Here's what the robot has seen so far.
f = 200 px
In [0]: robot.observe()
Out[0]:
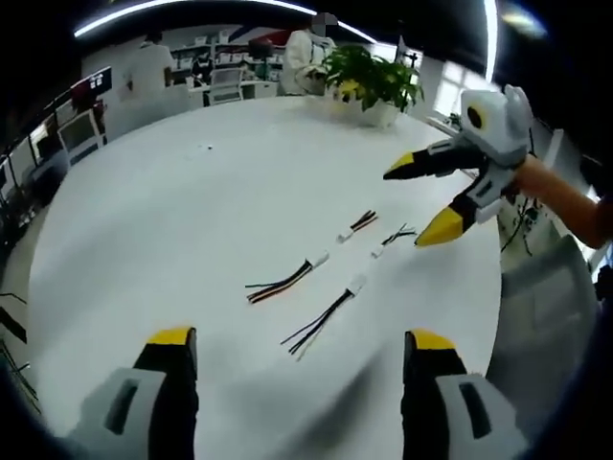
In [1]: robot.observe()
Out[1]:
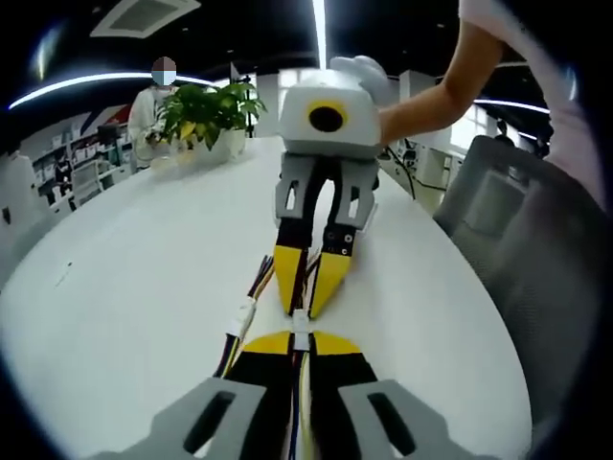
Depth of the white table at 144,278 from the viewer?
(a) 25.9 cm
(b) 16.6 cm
(b)
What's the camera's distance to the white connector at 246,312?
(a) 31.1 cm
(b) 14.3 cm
(b)
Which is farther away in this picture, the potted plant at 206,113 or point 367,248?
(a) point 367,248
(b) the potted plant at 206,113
(b)
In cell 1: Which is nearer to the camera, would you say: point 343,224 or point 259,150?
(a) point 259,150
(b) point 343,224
(b)
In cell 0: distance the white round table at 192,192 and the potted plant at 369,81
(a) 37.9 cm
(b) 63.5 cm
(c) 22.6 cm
(b)
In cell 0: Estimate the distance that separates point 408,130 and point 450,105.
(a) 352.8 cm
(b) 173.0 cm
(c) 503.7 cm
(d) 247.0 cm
(c)
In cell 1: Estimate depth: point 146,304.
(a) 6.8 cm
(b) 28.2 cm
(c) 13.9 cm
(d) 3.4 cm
(c)
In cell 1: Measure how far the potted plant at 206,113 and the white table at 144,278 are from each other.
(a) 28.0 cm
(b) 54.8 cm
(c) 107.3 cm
(b)
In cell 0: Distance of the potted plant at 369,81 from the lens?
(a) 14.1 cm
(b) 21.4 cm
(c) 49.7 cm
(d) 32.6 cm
(c)
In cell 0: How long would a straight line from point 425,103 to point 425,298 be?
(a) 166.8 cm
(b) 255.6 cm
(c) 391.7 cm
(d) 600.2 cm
(d)
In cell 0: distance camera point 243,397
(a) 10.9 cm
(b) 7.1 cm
(a)
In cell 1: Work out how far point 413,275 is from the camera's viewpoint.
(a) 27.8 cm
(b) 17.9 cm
(b)
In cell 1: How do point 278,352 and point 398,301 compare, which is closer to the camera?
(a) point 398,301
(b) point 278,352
(b)
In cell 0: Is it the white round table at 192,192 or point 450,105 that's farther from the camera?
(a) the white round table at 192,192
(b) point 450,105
(b)
